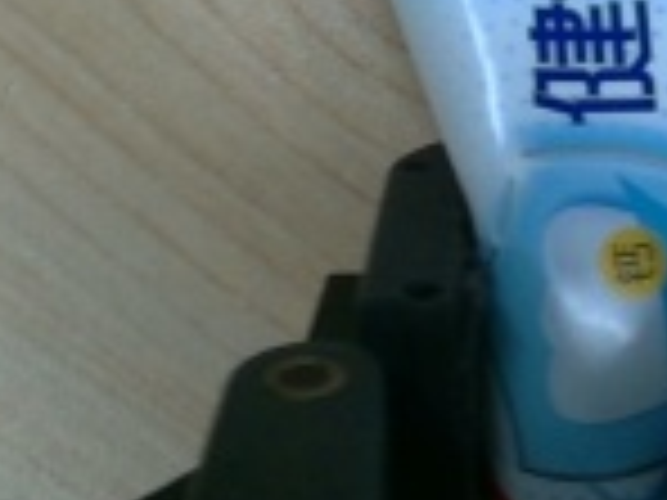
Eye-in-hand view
camera proximity the spot at (664, 394) vs the spot at (47, 15): The spot at (664, 394).
sensor-to-spot at (15, 412) distance: 5.1 in.
the spot at (367, 231) vs the spot at (628, 353) farther: The spot at (367, 231).
viewer distance to the spot at (146, 394): 5.0 in.
depth at the spot at (74, 403): 5.0 in.
the spot at (628, 353) → the spot at (367, 231) length: 1.9 in.
direct distance the spot at (47, 15)–the spot at (146, 394): 1.8 in.
